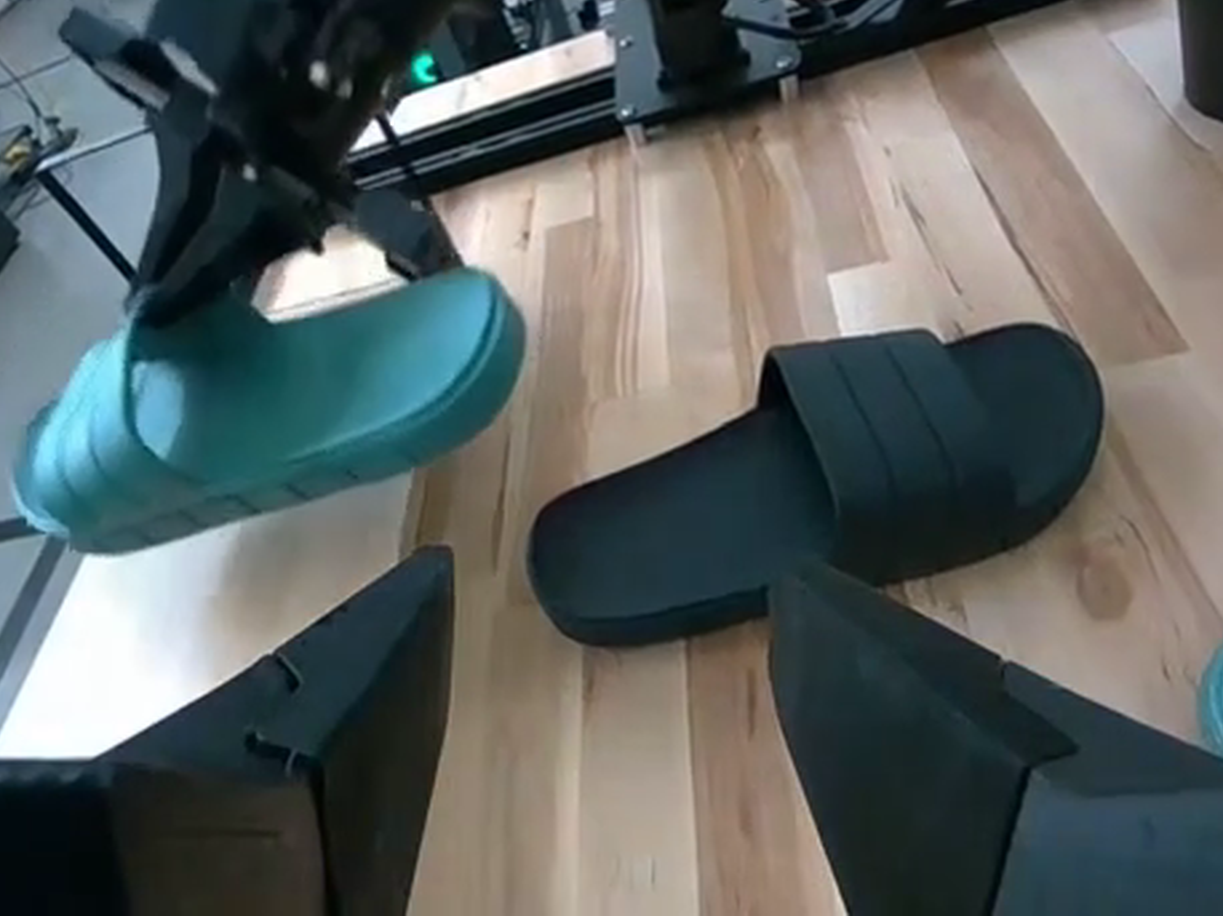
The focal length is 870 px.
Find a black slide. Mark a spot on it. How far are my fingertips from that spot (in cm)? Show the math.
Where the fingertips would meet: pixel (625, 594), depth ~ 11.0 cm
Black slide: pixel (834, 476), depth ~ 31.4 cm
Forward = object depth - fingertip depth = 31.4 - 11.0 = 20.4 cm
Right of the fingertips ~ 9.5 cm
Down from the fingertips ~ -0.7 cm
Straight-line distance = sqrt(forward**2 + right**2 + down**2) = sqrt(20.4**2 + 9.5**2 + (-0.7)**2) = 22.5 cm
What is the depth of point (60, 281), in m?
3.162
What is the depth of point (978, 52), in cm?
54.6
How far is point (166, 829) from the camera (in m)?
0.041
